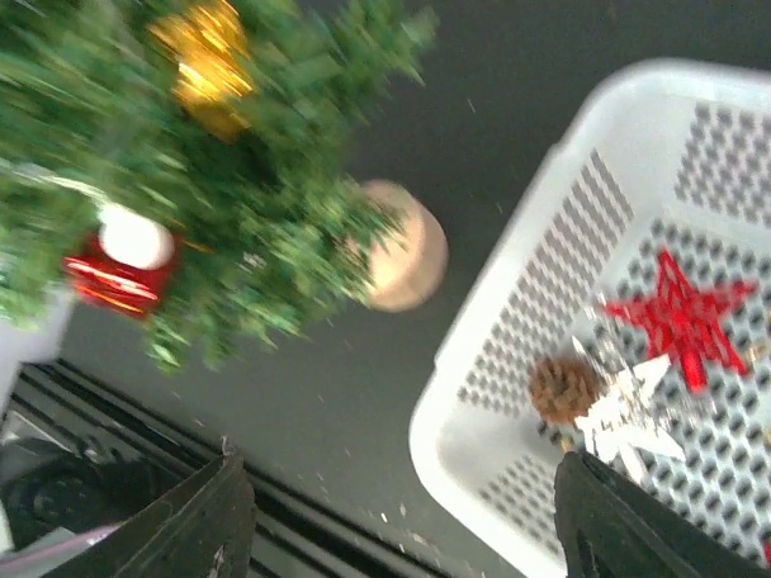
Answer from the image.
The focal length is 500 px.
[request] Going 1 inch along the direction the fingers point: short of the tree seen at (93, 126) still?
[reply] Yes.
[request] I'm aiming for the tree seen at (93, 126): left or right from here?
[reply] left
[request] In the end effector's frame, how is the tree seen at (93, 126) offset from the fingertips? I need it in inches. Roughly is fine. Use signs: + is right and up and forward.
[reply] (-4, 2, 3)
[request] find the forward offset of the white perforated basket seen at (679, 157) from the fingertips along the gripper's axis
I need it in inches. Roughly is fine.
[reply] 9
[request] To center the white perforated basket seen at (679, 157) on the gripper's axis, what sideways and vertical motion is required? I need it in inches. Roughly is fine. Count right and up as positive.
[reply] (7, 1)
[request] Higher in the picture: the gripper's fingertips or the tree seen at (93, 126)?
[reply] The tree seen at (93, 126).
